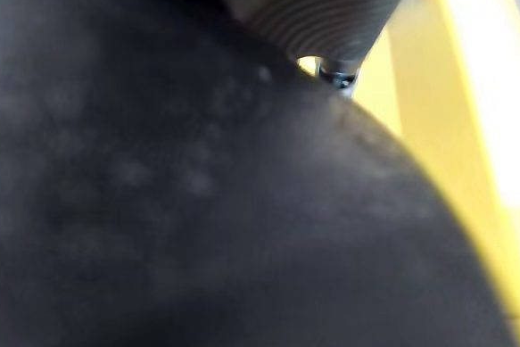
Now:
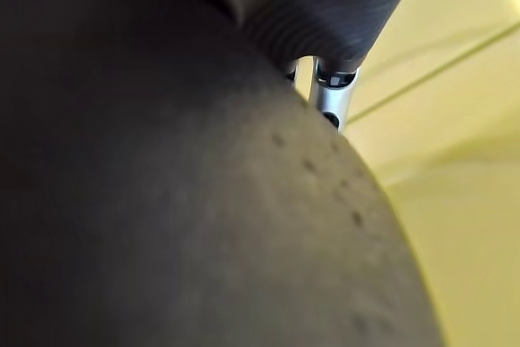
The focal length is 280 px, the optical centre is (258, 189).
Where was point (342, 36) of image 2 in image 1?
on the gripper
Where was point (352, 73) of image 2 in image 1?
on the gripper
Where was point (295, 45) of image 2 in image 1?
on the gripper
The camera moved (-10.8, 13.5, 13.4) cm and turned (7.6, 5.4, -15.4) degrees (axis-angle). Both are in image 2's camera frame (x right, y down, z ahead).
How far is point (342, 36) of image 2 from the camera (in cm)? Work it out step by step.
Match in image 1: it moves with the camera, so can't triangulate
Depth by eye ≈ 7.9 cm
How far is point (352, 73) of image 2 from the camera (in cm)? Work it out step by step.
Match in image 1: it moves with the camera, so can't triangulate
Depth by eye ≈ 10.4 cm
